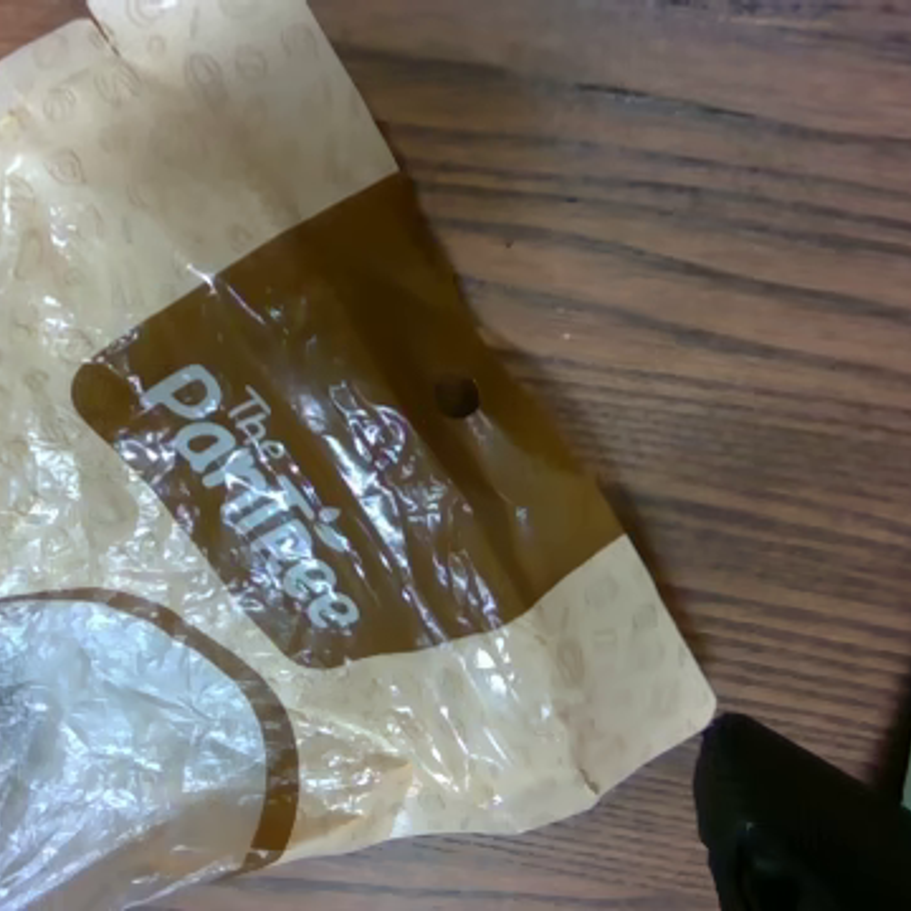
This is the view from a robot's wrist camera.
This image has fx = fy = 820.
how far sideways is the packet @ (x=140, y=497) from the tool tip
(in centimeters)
left 3
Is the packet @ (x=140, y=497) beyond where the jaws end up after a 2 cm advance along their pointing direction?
Yep
